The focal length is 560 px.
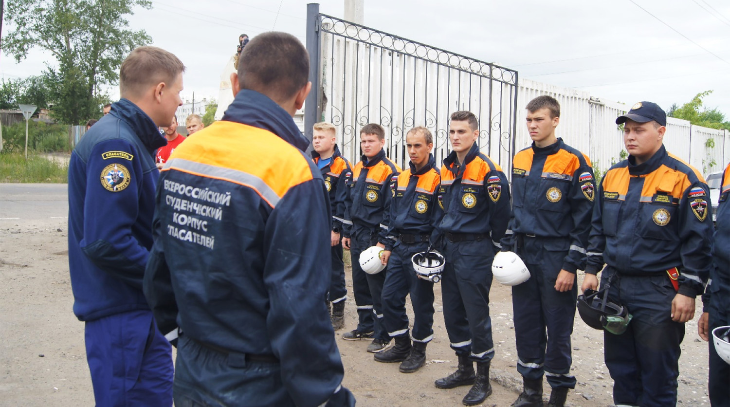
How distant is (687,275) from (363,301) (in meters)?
3.41

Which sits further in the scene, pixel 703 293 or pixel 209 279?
pixel 703 293

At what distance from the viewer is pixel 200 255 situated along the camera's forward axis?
1.91 meters

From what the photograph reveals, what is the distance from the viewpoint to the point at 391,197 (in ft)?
18.6

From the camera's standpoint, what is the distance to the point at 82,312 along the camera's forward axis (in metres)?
2.67

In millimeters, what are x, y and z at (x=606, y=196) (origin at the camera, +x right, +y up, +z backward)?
(1700, 50, -3971)

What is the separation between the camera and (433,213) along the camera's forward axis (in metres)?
5.23

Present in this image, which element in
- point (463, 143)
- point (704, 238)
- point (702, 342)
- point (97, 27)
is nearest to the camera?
point (704, 238)

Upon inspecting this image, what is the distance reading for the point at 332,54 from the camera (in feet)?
24.3

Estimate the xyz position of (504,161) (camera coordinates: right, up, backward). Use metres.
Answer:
(2.15, 0.64, -8.67)

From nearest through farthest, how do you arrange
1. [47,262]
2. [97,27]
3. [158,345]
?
[158,345]
[47,262]
[97,27]

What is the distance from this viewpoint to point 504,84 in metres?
8.27

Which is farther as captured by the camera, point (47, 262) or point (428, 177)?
point (47, 262)

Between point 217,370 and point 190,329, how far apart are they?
172 millimetres

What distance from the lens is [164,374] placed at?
280cm

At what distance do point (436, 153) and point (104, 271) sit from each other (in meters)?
5.99

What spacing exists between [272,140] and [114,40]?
40883 mm

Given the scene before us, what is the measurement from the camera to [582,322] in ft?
21.0

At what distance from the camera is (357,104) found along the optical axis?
773 cm

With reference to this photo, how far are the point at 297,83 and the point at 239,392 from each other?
1099mm

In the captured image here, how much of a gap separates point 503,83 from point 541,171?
421 centimetres

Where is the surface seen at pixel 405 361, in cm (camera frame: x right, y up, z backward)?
(37, -145, -518)

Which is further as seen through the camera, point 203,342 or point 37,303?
point 37,303
